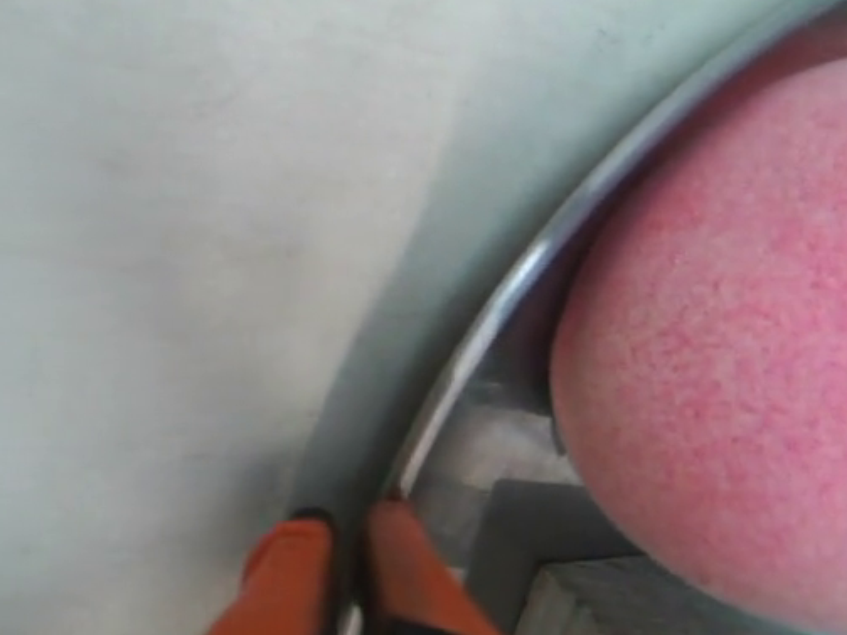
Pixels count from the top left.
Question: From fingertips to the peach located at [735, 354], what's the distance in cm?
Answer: 5.9

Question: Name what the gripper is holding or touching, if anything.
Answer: the rim of a metal container

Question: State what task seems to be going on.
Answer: The gripper seems to be grasping the metal container by its rim, perhaps to move it.

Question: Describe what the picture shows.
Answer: Orange gripper fingers straddle the rim of a curved metal container that holds a rounded pink object and a grey blocky object, with a pale surface outside it.

